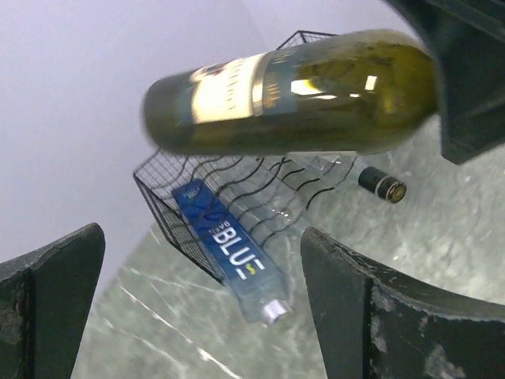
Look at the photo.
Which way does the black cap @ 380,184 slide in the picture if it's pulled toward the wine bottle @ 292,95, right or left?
Left

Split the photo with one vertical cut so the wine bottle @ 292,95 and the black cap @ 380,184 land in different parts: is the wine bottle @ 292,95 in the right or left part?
Left

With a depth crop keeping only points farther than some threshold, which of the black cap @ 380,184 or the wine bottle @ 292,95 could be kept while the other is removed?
The black cap

